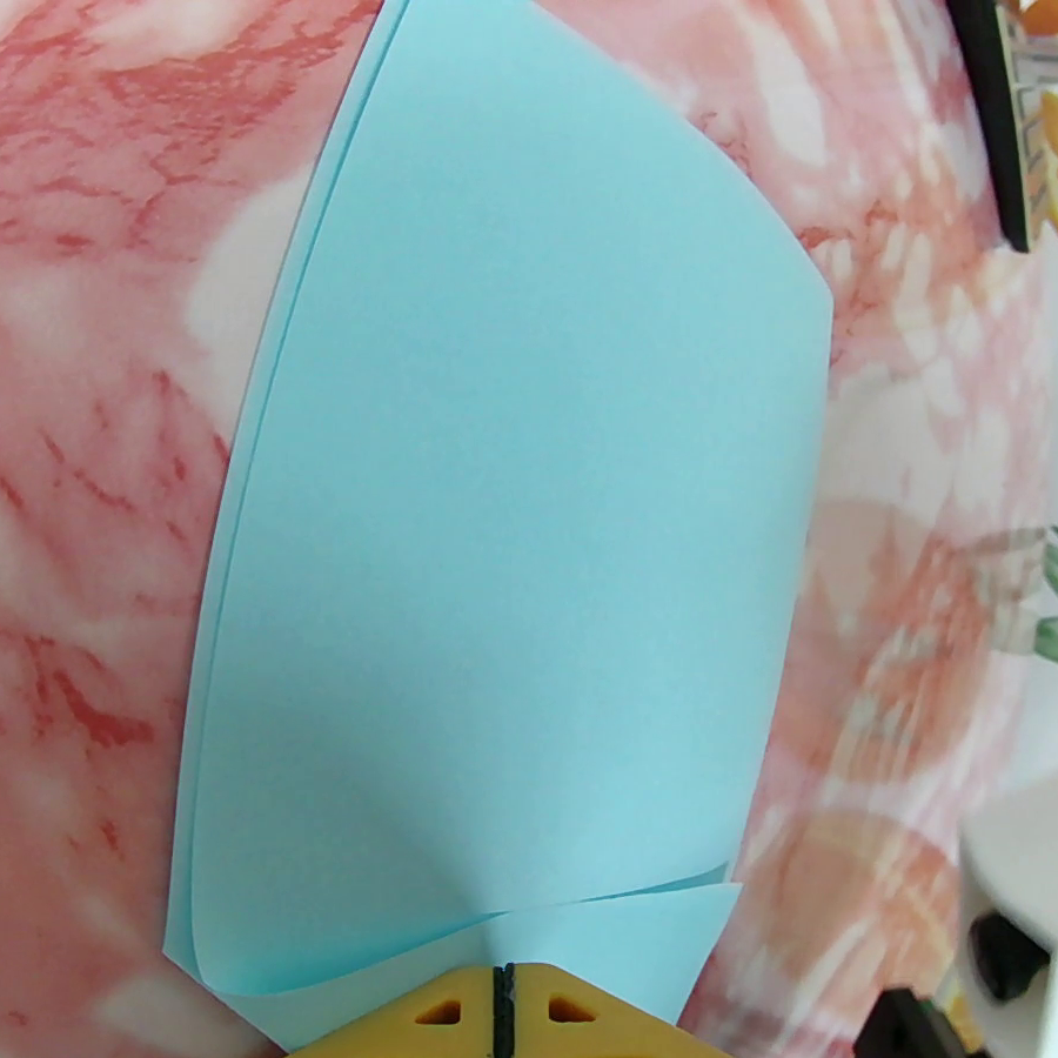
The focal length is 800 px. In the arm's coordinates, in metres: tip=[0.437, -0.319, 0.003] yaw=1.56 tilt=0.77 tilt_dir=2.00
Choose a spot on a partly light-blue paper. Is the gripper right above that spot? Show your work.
Partly light-blue paper: pixel (507, 549)
Spot straight below the gripper: (455, 972)
Error right in the image ~ 0.004 m
Error up in the image ~ 0.052 m
Image right, in the arm's axes = (cos(yaw), sin(yaw)) = (cos(1.56), sin(1.56)) = (0.011, 1.000)
Image up, in the arm's axes = (-sin(yaw), cos(yaw)) = (-1.000, 0.011)
Move = error right * image right + error up * image up = 0.004 * (0.011, 1.000) + 0.052 * (-1.000, 0.011) = (-0.052, 0.005) m
Goal = tip + move = (0.437, -0.319) + (-0.052, 0.005) = (0.385, -0.314) m
Length of the move = sqrt((-0.052)**2 + 0.005**2) = 0.052 m
Lined up (within 0.02 m)? 0.052 >= 0.02, so no
